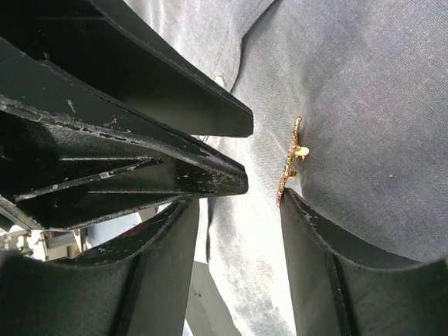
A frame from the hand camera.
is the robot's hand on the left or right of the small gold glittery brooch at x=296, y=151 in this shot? left
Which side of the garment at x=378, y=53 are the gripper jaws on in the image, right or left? left
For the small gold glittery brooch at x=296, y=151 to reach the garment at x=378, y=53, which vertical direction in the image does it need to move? up
